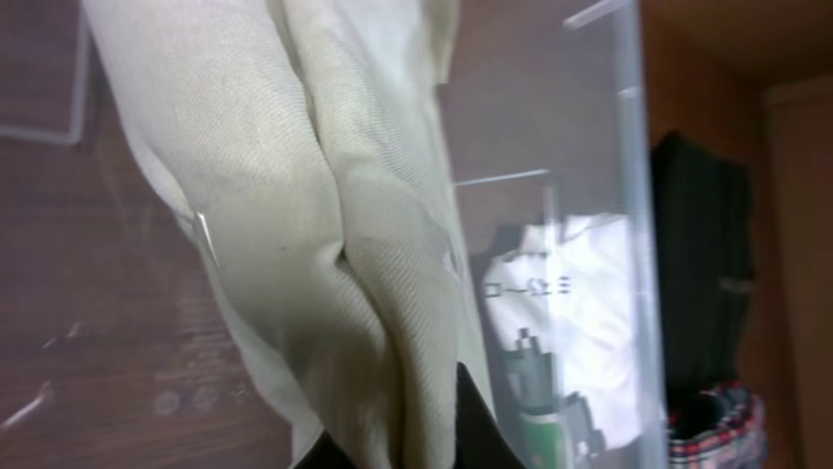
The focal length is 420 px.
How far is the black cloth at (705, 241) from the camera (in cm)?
40.8
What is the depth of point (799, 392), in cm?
62.9
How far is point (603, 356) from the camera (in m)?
0.316
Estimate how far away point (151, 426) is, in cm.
17.6
